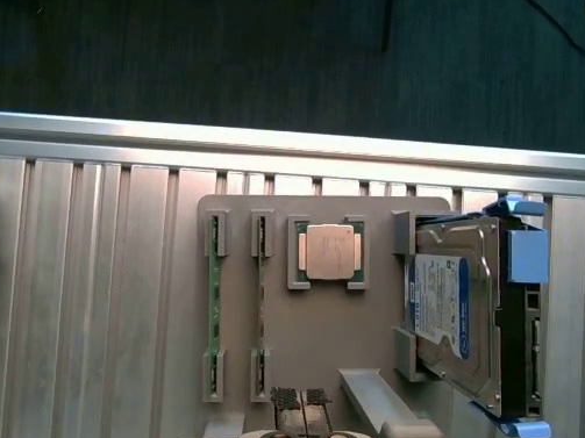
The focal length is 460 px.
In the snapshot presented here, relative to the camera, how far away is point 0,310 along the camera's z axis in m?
0.362

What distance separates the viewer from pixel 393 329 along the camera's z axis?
37.6 centimetres

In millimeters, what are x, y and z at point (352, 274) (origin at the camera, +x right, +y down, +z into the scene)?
(47, 44, 362)

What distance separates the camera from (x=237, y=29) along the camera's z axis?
1271 millimetres

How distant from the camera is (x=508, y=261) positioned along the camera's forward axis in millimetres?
230

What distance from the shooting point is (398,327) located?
37.4cm

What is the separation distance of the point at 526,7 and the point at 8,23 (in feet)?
4.822

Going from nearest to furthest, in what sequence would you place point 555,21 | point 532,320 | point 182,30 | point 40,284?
point 532,320 → point 40,284 → point 182,30 → point 555,21

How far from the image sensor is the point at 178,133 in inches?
15.00

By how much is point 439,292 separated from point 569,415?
0.671 ft

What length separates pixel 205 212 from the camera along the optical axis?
349 millimetres

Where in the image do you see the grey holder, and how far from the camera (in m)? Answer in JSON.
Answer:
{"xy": [326, 337], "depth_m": 0.371}

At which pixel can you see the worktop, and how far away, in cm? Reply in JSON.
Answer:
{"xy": [83, 291], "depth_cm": 36.8}

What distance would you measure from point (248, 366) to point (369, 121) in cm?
102.4

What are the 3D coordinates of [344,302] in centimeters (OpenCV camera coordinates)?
(4.3, 6.8, 37.4)

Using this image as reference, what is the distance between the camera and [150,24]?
1.253 meters

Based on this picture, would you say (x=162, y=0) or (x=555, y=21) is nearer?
(x=162, y=0)

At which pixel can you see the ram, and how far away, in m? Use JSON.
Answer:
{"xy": [215, 304], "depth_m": 0.355}

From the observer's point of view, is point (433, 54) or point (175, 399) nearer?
point (175, 399)

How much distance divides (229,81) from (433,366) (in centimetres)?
109.2
